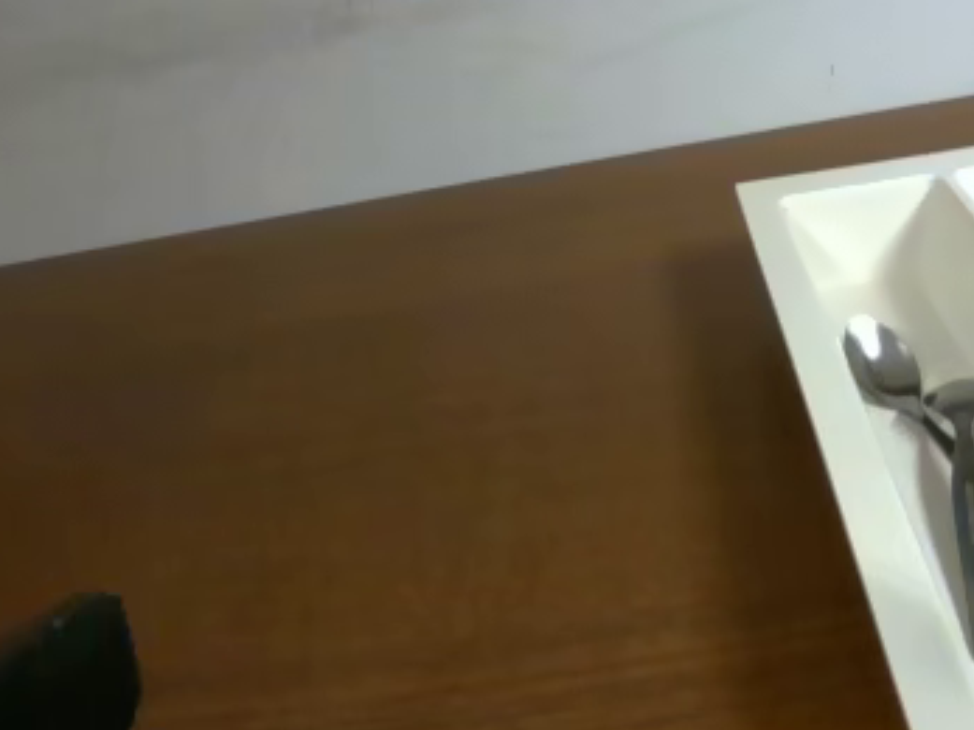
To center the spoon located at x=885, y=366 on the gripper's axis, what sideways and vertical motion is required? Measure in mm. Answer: 129 millimetres to the right, 113 millimetres down
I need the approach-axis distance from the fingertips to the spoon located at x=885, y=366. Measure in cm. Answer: 25.8 centimetres
